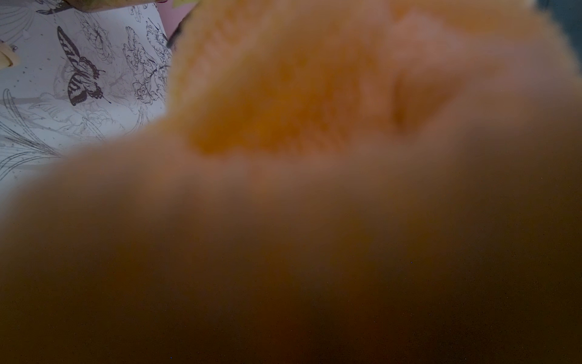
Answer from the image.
Say whether pixel (79,72) is located less than 45 centimetres from the camera that shot this. True or false?

true

What distance is pixel (45,92) from the camera at? (in cm)

21.6

Quick one: depth of pixel (133,69)? (in cm)

37.5

distance camera pixel (83,110)
(in cm)

25.7

So how far away from us is pixel (143,18) in this picture? (in cm)

44.7

